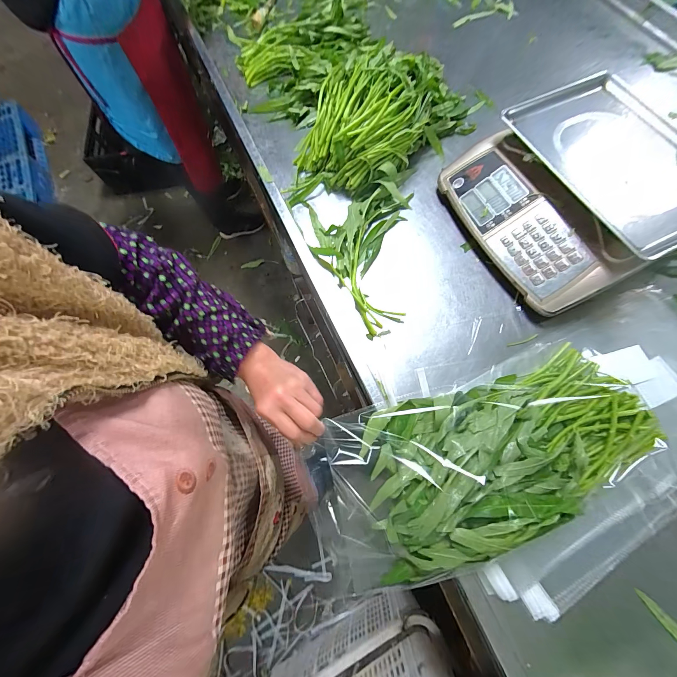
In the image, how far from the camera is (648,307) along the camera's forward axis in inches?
19.89

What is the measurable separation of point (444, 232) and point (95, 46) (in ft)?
3.074

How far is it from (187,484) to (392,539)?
0.278m

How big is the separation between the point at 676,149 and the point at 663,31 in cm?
60.5

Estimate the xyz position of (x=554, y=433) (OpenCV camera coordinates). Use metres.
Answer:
(0.297, 0.131, 0.402)

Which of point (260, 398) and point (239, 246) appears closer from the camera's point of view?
point (260, 398)

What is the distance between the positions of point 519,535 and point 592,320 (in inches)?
14.81

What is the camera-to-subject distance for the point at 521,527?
1.133ft

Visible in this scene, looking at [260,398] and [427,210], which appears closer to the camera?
[260,398]

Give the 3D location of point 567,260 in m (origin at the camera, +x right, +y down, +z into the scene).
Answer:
(0.364, -0.125, 0.467)

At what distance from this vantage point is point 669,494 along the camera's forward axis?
410mm

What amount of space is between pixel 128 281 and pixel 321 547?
3.635 ft

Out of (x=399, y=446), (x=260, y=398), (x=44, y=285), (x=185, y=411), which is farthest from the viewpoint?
(x=399, y=446)

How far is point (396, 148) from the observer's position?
1.821ft

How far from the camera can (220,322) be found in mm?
360

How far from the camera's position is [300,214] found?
0.597m

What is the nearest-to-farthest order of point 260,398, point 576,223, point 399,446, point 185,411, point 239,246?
point 185,411 < point 260,398 < point 399,446 < point 576,223 < point 239,246

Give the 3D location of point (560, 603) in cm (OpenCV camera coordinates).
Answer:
(28.5, 34.0, 37.6)

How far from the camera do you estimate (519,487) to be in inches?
14.11

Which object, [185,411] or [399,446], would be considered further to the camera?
[399,446]

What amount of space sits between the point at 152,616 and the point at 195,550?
38 mm

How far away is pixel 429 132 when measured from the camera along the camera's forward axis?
0.607 m

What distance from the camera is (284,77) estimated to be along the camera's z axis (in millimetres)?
713
